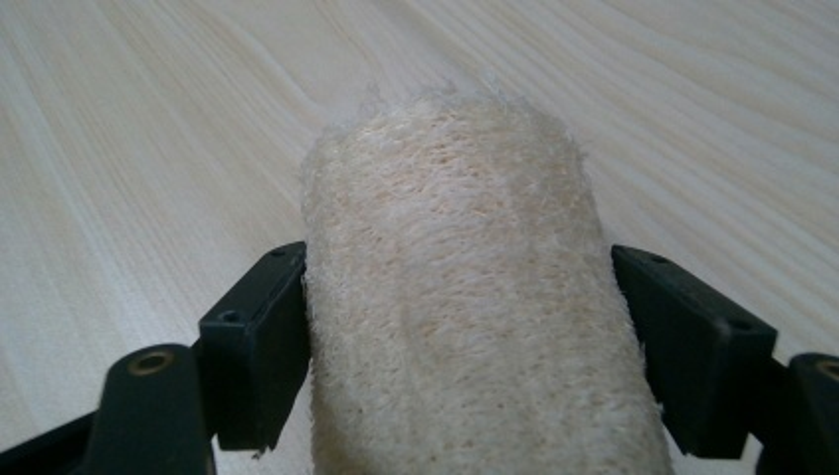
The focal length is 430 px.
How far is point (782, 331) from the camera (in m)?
0.128
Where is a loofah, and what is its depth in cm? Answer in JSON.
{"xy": [475, 355], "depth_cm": 6.3}
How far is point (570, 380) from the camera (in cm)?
6.3
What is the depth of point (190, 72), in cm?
17.2
